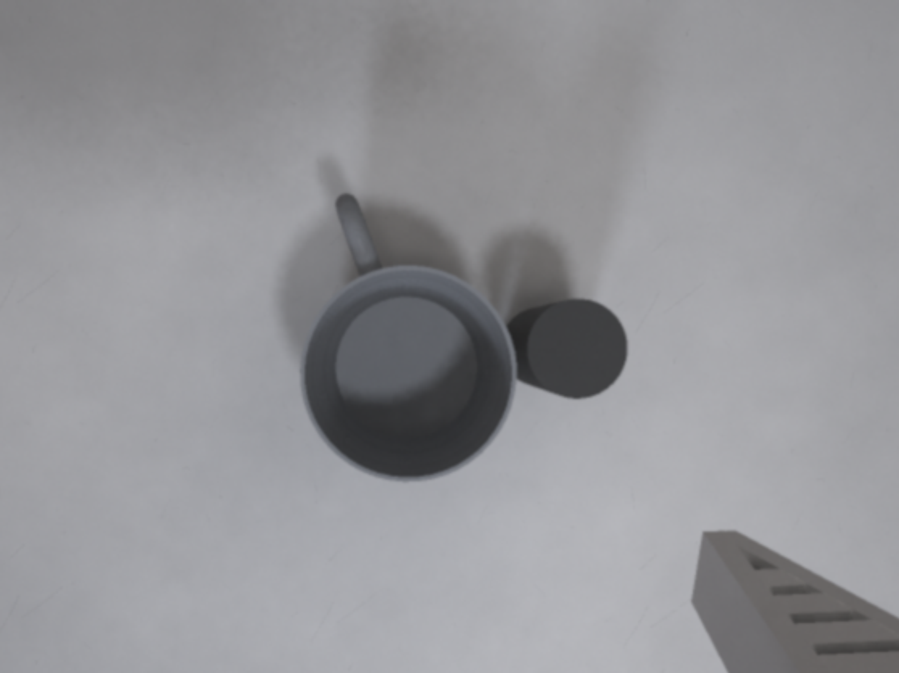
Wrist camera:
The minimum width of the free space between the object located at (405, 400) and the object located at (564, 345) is 0.004 m.
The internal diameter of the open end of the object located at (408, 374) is 0.082 m.
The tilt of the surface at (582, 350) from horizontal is 0 degrees.
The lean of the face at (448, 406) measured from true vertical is 89 degrees.
